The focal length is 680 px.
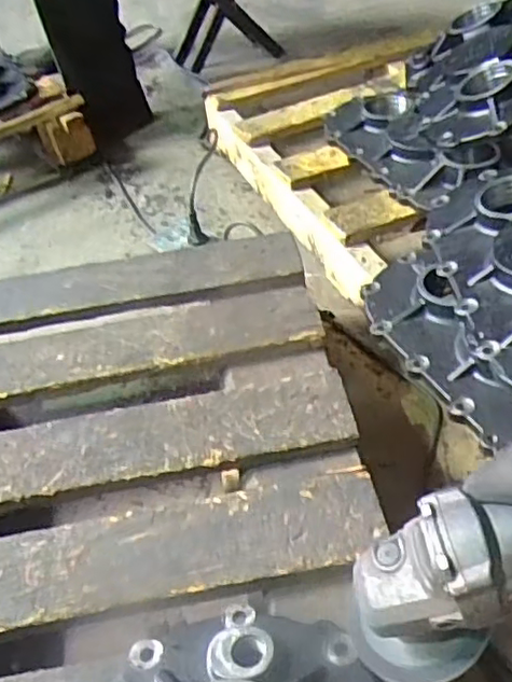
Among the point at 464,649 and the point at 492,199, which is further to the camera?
the point at 492,199

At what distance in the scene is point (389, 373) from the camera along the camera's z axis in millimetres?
860

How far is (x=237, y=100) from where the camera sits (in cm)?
129.4

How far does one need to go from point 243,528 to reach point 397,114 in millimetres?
766

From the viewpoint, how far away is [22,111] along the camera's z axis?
4.072 feet

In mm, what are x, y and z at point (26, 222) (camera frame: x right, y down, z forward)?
(-398, -202, 1218)

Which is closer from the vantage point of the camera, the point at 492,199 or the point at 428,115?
the point at 492,199

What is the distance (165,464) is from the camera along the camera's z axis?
23.63 inches

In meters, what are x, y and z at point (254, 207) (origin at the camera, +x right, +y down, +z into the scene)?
(-0.001, -0.221, 1.173)

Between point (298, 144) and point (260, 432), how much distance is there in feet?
2.209

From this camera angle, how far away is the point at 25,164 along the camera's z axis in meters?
1.396

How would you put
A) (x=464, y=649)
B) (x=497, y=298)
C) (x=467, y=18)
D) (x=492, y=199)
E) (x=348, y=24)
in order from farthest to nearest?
(x=348, y=24), (x=467, y=18), (x=492, y=199), (x=497, y=298), (x=464, y=649)

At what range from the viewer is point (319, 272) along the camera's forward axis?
1.021 metres

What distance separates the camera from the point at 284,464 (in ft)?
1.998

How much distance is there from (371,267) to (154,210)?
0.477 meters

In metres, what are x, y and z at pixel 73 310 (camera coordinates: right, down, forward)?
(-0.206, -0.032, 0.782)

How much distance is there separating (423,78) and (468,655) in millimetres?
947

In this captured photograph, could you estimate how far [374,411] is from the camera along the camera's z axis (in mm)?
806

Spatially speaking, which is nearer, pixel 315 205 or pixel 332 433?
pixel 332 433

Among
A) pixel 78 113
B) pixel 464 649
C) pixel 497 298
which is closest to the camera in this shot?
pixel 464 649

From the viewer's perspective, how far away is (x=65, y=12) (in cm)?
126.4

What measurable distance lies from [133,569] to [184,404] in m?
0.176

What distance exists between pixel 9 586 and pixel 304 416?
0.288m
